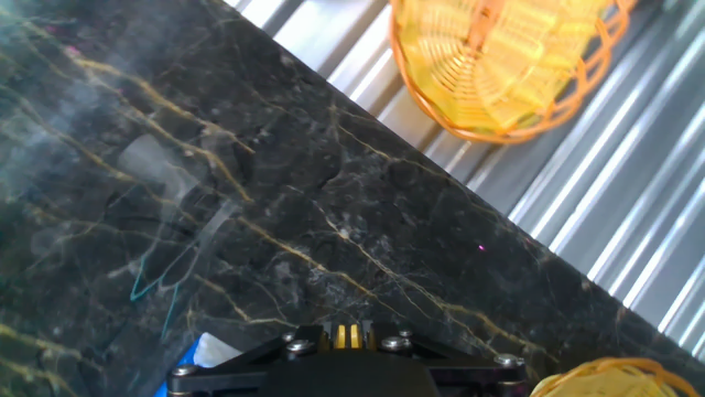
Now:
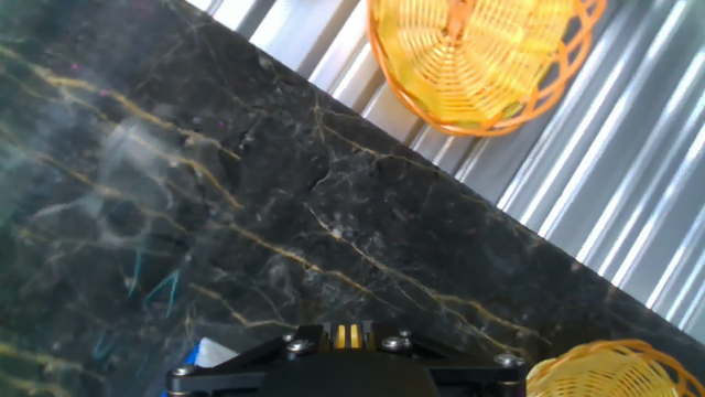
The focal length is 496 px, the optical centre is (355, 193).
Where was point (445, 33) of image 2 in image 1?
[466, 44]
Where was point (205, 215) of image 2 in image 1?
[215, 206]
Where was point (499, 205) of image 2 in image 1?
[509, 217]
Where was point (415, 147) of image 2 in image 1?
[428, 153]
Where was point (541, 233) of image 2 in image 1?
[551, 248]
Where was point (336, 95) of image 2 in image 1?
[353, 98]
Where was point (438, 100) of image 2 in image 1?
[454, 107]
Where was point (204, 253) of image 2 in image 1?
[211, 244]
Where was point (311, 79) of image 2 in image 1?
[330, 80]
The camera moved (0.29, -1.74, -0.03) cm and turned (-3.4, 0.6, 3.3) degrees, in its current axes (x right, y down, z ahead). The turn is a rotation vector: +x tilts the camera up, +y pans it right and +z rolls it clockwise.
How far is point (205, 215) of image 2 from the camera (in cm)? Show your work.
Same point in image 1: (215, 206)
Lens distortion: small
Without the rotation = (215, 206) rotated by (3.4, -0.6, -3.3) degrees = (210, 185)
Shift in y = 185 - 215 = -30 px
Pixels from centre = 185 - 193 = -8 px
Depth = (focal length · move down - pixels from centre · move ahead) / shift = (496 · (-1.74) - (-8) · (-0.03)) / (-30) = (-863.04 - 0.24) / (-30) = -863.28 / (-30) = 28.8 cm
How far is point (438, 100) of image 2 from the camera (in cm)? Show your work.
Same point in image 1: (454, 107)
Lens distortion: small
Without the rotation = (454, 107) rotated by (3.4, -0.6, -3.3) degrees = (444, 71)
Shift in y = 71 - 100 = -29 px
Pixels from centre = 71 - 193 = -122 px
Depth = (focal length · move down - pixels from centre · move ahead) / shift = (496 · (-1.74) - (-122) · (-0.03)) / (-29) = (-863.04 - 3.66) / (-29) = -866.7 / (-29) = 29.9 cm
